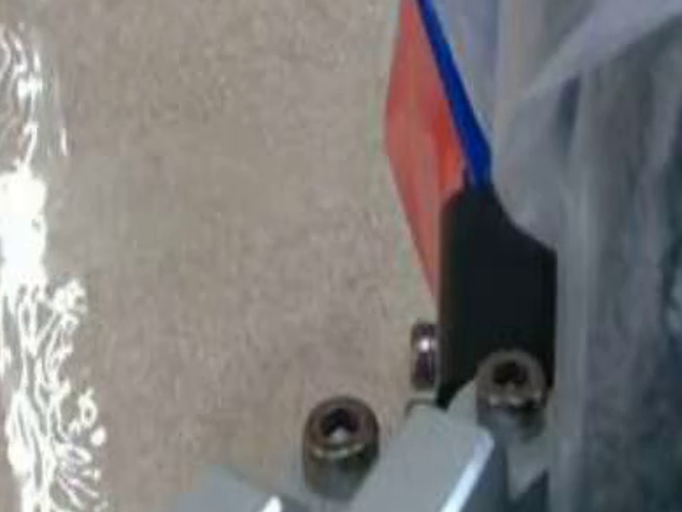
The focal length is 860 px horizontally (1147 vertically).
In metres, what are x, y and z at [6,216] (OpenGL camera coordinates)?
(-0.149, 0.015, -0.414)

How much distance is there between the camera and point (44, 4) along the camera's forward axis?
16.33 inches

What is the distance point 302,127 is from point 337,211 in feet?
0.115

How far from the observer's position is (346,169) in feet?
1.394

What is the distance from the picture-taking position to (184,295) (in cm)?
42.0

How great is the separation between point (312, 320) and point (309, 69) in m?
0.092

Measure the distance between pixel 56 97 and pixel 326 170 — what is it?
0.413 feet

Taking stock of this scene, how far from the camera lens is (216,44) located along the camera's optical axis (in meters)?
0.420

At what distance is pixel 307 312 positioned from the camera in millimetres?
424

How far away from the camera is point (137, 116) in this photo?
418 millimetres

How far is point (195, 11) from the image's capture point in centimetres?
41.9

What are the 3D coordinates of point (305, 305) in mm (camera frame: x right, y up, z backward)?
(-15, -17, -424)

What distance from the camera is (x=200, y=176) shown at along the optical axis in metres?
0.420

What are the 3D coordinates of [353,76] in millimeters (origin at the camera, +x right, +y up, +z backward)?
(7, 67, -425)

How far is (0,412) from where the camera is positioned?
0.414 meters
